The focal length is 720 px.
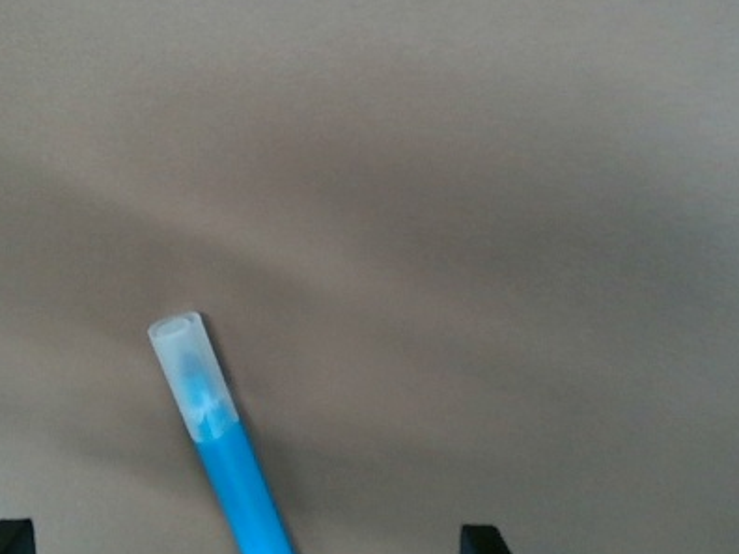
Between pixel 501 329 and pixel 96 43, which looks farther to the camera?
pixel 501 329

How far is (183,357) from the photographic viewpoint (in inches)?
7.82

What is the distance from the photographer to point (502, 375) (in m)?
0.210

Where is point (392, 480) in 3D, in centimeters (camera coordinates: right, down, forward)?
(0.7, 6.3, 22.4)

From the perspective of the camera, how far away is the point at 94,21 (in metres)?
0.171

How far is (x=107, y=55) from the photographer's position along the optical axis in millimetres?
174

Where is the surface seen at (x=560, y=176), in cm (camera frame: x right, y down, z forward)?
(4.8, -2.5, 18.7)

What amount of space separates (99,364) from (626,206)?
0.500 feet

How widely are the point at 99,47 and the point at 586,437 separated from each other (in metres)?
0.172

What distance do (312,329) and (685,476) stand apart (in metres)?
0.121

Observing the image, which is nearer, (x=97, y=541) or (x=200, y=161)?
(x=200, y=161)

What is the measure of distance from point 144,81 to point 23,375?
0.321 ft

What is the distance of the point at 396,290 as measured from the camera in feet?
0.654

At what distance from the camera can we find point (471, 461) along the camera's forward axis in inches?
8.71

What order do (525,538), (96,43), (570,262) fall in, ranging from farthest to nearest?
(525,538) → (570,262) → (96,43)

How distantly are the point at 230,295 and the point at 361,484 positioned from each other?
74 millimetres

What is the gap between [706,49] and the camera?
17.6cm

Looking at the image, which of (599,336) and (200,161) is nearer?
(200,161)

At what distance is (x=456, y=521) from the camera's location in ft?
0.756

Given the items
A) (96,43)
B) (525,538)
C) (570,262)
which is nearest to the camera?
(96,43)

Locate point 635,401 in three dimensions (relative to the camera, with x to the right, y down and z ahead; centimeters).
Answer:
(7.6, 3.6, 21.3)

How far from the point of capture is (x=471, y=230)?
0.193 metres

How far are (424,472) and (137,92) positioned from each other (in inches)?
5.43
